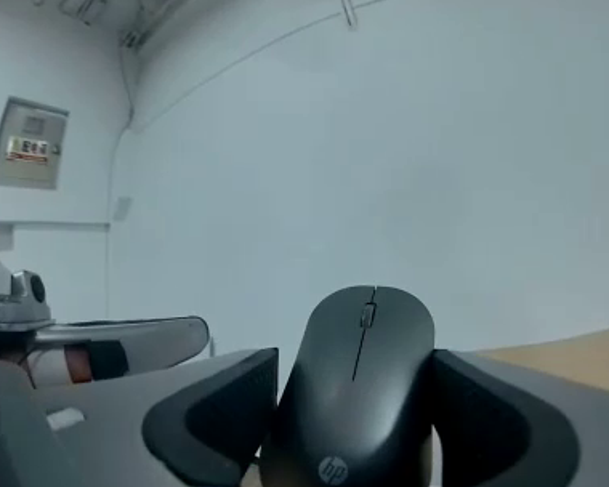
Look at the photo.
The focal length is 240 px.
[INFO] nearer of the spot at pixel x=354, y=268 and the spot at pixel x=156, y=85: The spot at pixel x=354, y=268
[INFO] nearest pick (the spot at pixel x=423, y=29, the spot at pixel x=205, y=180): The spot at pixel x=423, y=29
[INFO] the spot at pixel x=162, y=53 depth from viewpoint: 144.2cm
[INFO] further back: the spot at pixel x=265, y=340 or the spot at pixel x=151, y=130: The spot at pixel x=151, y=130
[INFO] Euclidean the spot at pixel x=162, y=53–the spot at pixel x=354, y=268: 203.7cm
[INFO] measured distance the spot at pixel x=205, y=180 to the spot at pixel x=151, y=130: 73.7cm
